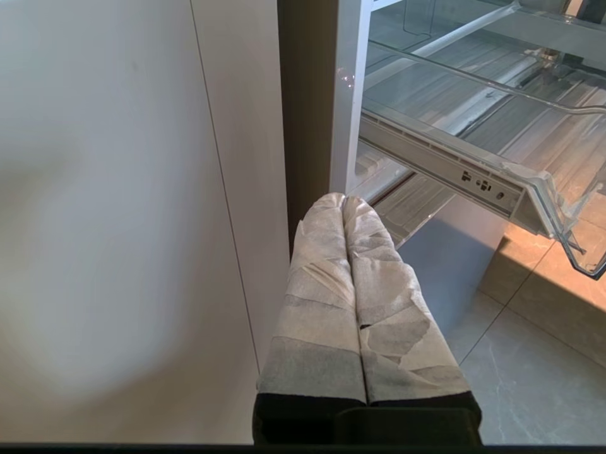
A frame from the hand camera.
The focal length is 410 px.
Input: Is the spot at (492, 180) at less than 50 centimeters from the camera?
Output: yes
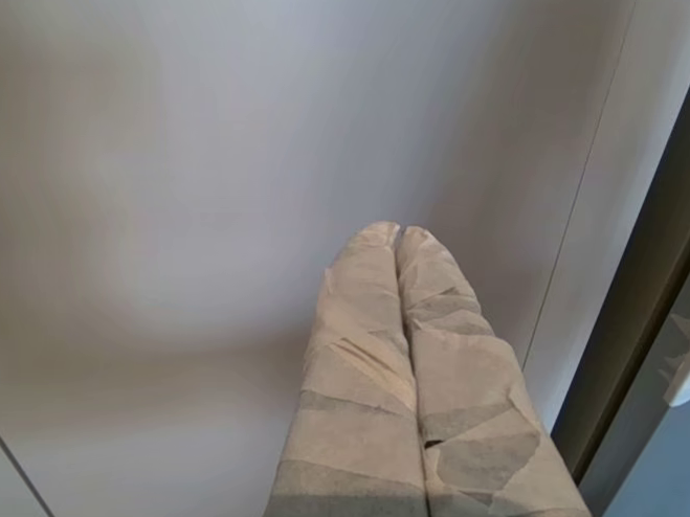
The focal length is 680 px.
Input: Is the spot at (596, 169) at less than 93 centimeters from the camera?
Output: yes
